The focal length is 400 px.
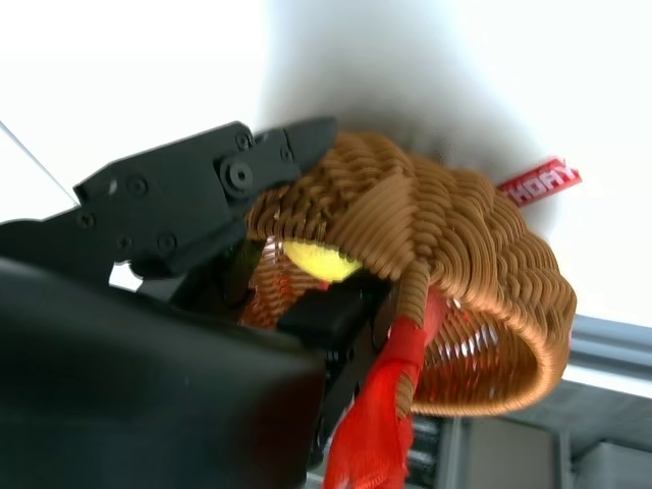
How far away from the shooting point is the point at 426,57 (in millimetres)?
167

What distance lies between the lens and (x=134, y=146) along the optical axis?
0.266 metres

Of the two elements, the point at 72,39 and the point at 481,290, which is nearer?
the point at 481,290

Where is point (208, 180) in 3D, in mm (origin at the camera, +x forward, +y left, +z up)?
(86, 26, 14)

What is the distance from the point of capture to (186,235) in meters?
0.082

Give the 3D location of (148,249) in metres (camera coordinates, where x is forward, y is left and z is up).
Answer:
(0.077, 0.035, 0.000)

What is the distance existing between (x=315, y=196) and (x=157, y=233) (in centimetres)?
6.8

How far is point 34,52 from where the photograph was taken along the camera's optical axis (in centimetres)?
22.0

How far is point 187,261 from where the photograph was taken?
0.084 metres

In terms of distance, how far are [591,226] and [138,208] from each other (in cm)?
23.0

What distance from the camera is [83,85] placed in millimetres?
231

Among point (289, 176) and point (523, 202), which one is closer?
point (289, 176)

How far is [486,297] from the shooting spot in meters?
0.141

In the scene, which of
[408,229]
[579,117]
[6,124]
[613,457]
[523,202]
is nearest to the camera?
[408,229]

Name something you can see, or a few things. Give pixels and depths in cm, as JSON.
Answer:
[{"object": "basket", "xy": [479, 256], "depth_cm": 14.1}]

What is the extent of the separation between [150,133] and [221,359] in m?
0.229

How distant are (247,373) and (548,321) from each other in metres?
0.147

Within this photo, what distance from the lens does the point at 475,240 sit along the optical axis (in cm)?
14.2
